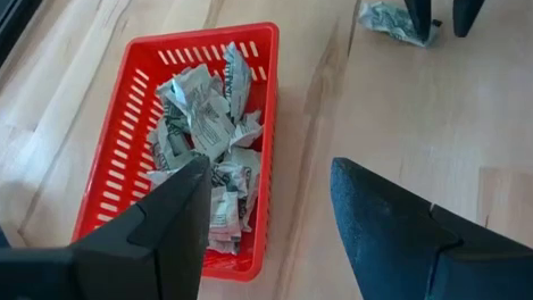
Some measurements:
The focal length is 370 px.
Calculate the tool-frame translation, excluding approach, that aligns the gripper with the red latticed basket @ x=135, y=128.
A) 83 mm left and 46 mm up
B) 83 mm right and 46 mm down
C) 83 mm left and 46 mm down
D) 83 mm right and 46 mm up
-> C) 83 mm left and 46 mm down
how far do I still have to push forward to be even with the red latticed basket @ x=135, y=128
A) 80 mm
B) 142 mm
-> B) 142 mm
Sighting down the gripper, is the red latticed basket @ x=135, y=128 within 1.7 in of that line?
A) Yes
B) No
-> B) No
